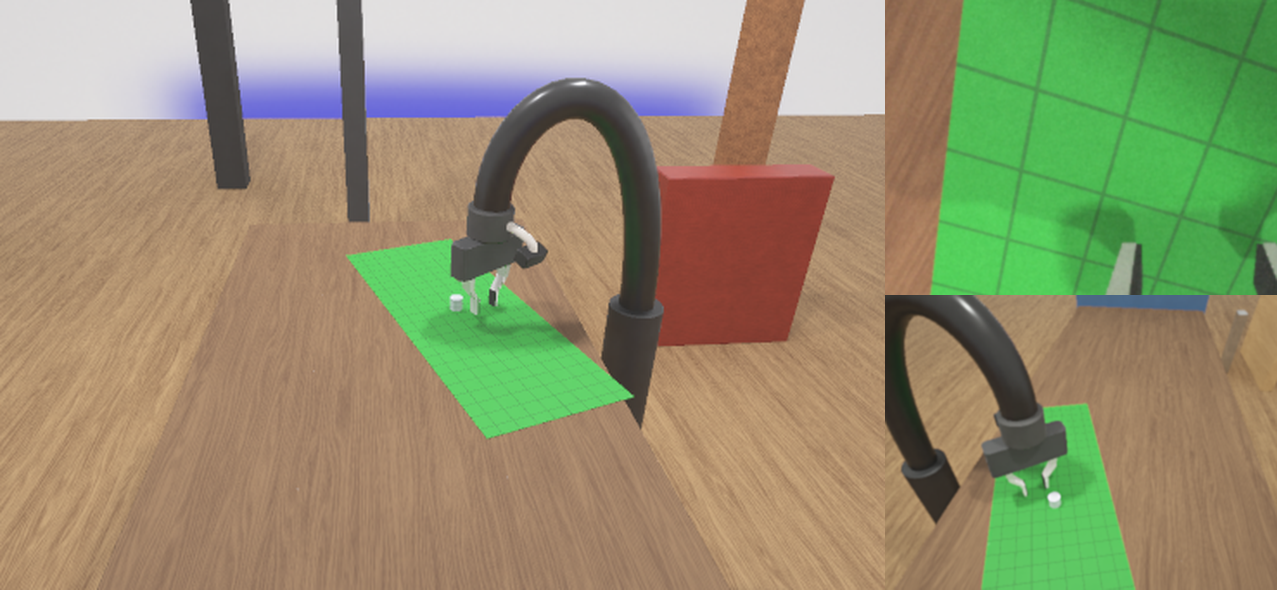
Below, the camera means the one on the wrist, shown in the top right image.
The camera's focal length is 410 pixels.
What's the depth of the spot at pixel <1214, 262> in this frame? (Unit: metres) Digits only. 0.133
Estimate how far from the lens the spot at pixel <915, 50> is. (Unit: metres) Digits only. 0.131
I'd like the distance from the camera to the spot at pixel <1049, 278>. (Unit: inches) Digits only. 5.8
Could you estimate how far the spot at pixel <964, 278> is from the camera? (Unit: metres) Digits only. 0.154
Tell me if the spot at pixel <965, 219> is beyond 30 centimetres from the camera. No
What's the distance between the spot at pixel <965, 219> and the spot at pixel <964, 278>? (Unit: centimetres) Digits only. 2.4
